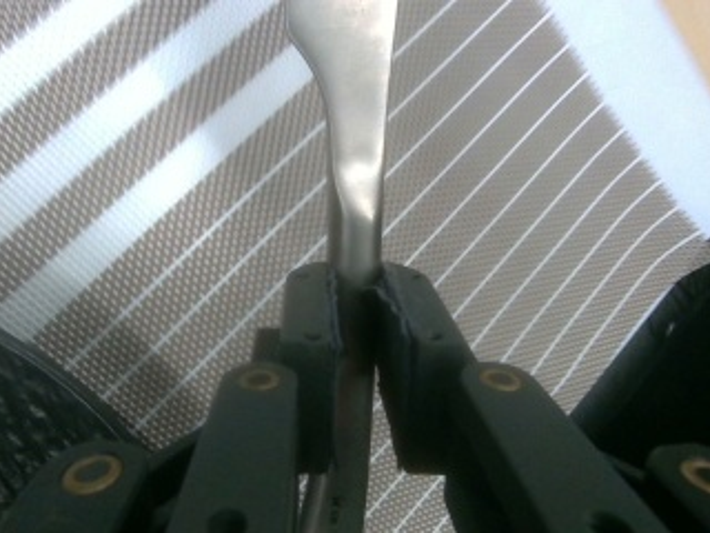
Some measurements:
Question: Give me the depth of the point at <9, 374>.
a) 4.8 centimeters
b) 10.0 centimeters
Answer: b)

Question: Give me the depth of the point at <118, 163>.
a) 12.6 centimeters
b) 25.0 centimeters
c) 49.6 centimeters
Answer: a)

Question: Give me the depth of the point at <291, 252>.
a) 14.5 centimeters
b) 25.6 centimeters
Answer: a)

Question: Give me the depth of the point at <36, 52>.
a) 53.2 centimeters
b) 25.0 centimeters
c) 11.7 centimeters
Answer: c)

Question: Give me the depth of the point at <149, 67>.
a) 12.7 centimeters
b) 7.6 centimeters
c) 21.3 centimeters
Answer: a)

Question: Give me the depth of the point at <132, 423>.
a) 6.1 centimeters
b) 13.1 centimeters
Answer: b)

